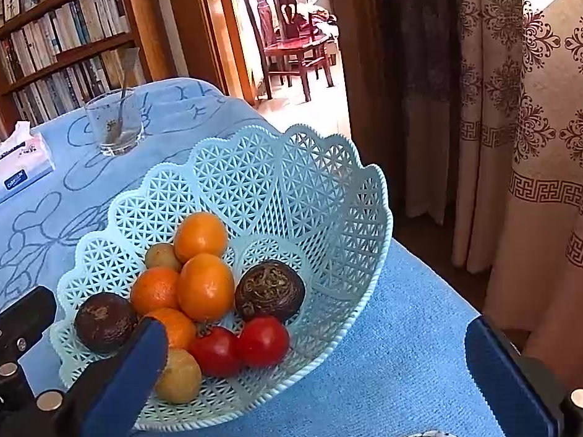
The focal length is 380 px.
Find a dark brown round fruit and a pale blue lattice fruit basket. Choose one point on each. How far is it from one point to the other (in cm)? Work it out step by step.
Dark brown round fruit: pixel (271, 288), depth ≈ 19.7 cm
Pale blue lattice fruit basket: pixel (294, 196), depth ≈ 26.1 cm
Difference across the image ≈ 5.2 cm
Depth difference = 26.1 − 19.7 = 6.4 cm
Straight-line distance = √(difference across the image² + depth difference²) = √(5.2² + 6.4²) = 8.2 cm
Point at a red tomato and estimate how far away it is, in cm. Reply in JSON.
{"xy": [263, 341], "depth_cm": 17.5}
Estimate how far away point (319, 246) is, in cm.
23.4
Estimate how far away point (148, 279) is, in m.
0.215
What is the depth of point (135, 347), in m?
0.087
